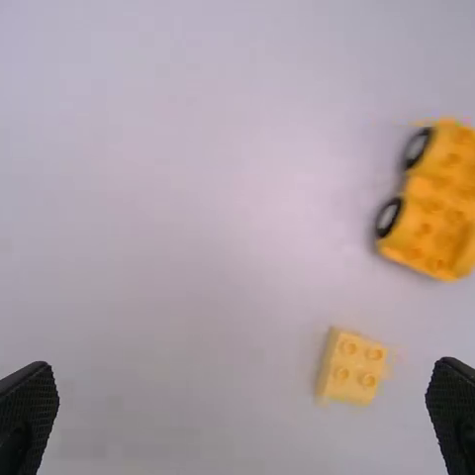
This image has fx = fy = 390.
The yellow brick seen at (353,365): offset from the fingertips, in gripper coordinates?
Right 6.8 centimetres, down 9.9 centimetres, forward 10.8 centimetres
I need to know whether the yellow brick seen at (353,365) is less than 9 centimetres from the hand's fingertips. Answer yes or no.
No
